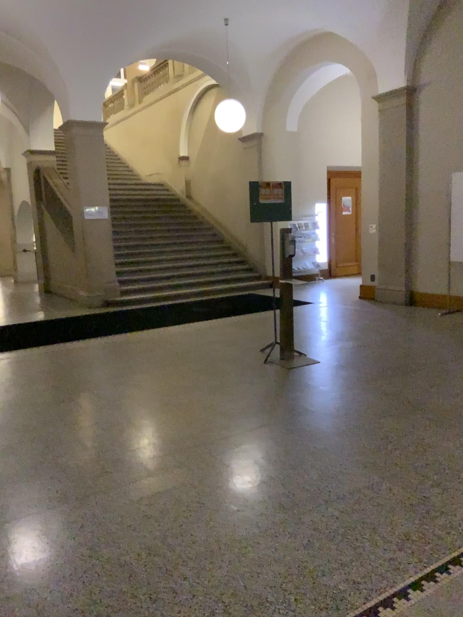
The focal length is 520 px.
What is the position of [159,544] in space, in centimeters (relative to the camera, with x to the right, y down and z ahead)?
(-31, 107, 227)

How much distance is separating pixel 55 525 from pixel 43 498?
0.97ft

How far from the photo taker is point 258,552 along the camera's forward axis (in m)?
2.19

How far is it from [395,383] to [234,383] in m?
1.37

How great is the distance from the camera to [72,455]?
322 centimetres

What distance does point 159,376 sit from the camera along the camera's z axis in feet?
16.0

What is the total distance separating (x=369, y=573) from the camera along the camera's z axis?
2.03m

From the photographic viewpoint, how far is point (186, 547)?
2240mm

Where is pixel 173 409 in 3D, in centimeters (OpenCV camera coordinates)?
(-44, 83, 396)

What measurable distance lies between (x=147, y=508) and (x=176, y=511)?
15 centimetres

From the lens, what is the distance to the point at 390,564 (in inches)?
81.7

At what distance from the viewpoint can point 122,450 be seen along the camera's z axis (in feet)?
10.7

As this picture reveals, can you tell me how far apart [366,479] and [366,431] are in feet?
2.14

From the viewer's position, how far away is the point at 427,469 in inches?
111

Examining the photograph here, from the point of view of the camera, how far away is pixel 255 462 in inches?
119

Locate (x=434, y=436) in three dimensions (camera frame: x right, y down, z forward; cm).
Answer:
(128, 84, 324)
